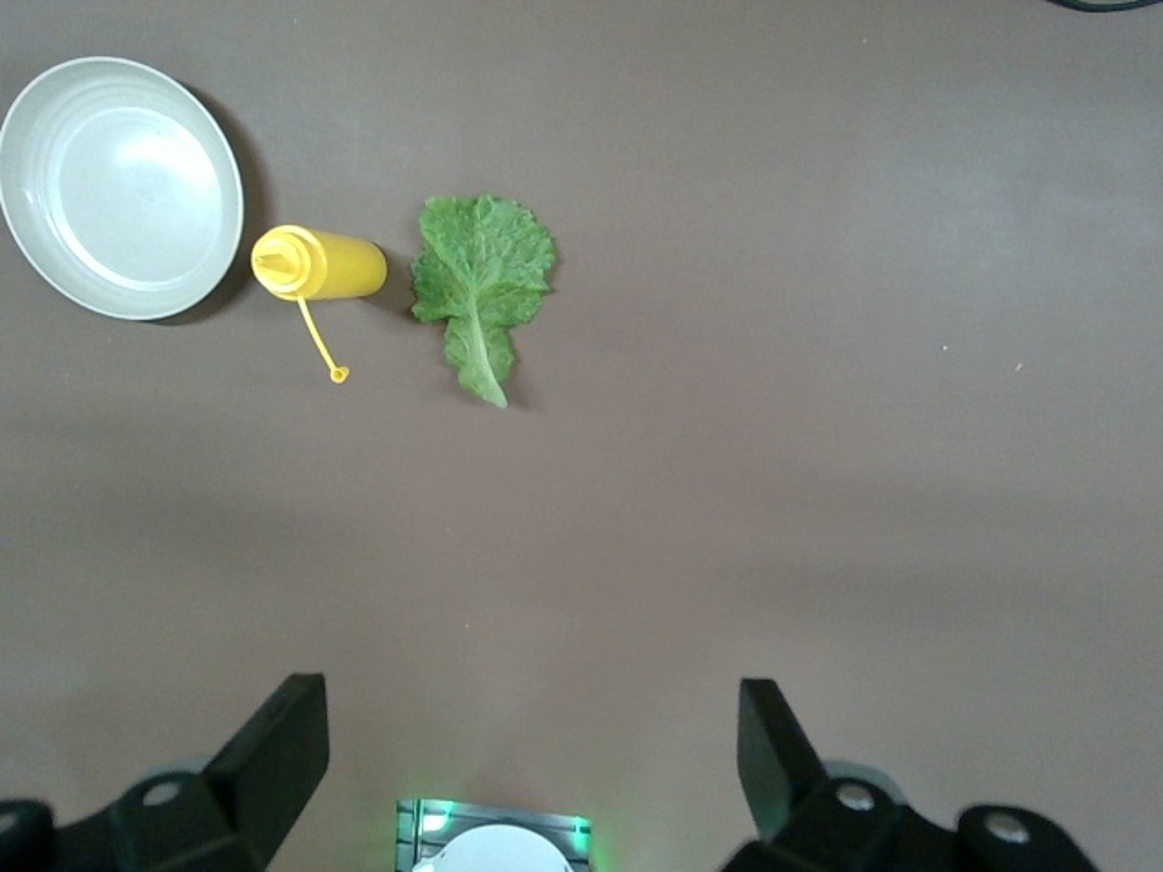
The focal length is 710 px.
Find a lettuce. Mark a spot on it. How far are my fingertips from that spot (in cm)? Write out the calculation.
Where the fingertips would meet: at (539, 695), depth ≈ 16.4 cm
Lettuce: at (482, 273), depth ≈ 56.8 cm
Ahead = object depth - fingertip depth = 56.8 - 16.4 = 40.4 cm
Right of the fingertips ≈ -7.3 cm
Down from the fingertips ≈ -19.4 cm
Distance = √(ahead² + right² + down²) = √(40.4² + (-7.3)² + (-19.4)²) = 45.4 cm
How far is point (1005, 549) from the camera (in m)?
0.62
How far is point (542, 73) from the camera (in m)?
0.55
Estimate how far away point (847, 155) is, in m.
0.56
